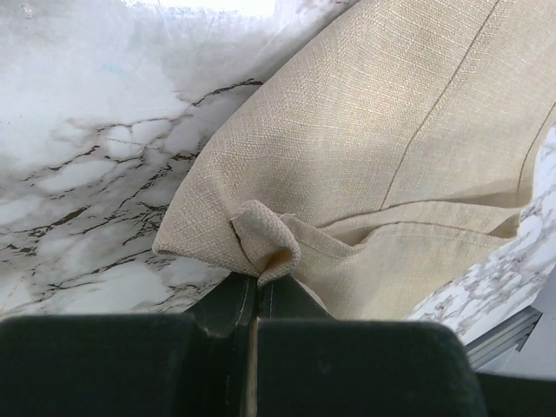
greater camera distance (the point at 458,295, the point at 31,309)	the point at 458,295
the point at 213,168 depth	4.9 inches
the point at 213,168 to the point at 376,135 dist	3.7 inches
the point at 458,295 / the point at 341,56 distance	12.2 inches
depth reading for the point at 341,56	5.5 inches
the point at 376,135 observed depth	6.9 inches
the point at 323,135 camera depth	6.1 inches
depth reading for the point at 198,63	4.8 inches
